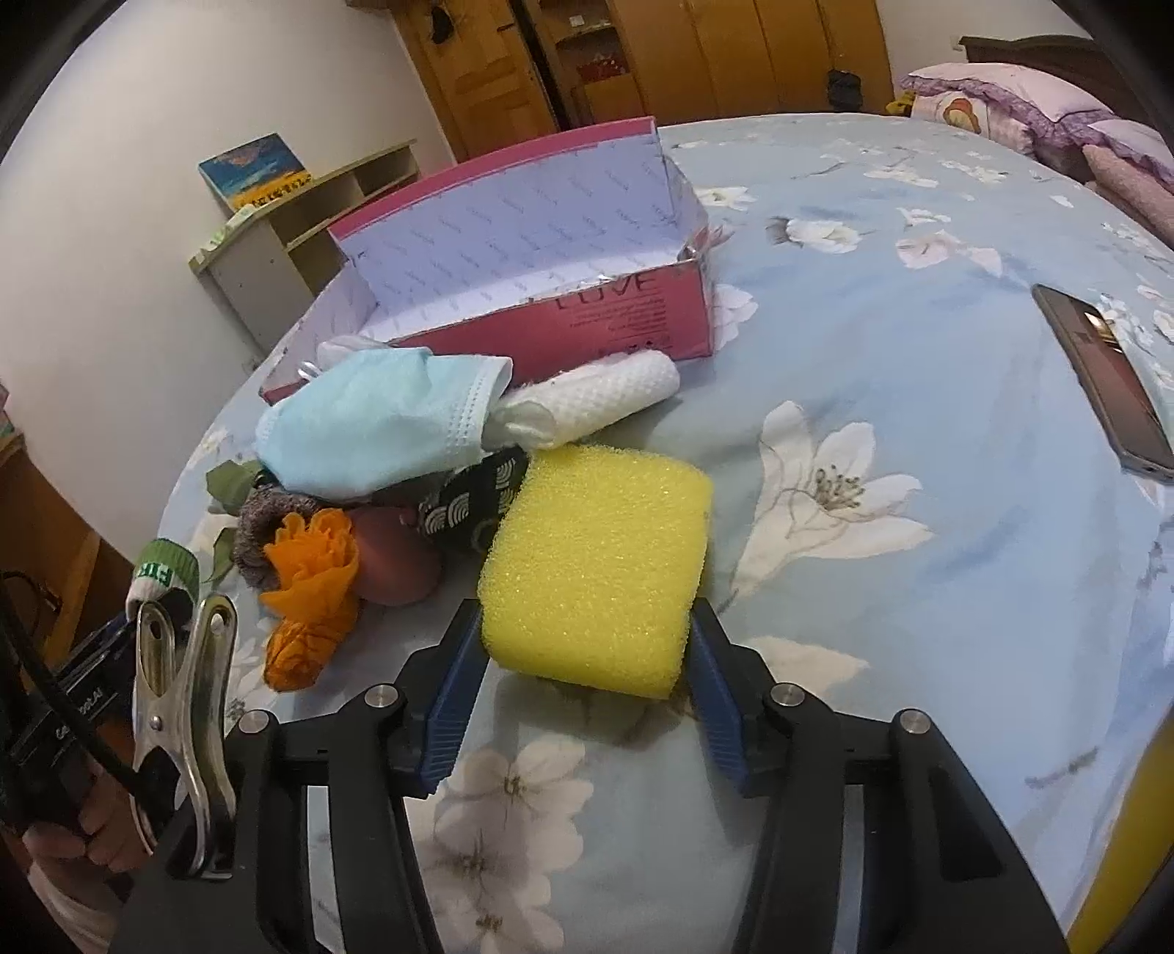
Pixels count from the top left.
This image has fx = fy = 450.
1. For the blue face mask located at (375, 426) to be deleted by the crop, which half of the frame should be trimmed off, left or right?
left
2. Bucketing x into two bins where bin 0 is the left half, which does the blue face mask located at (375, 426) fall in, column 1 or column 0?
column 0
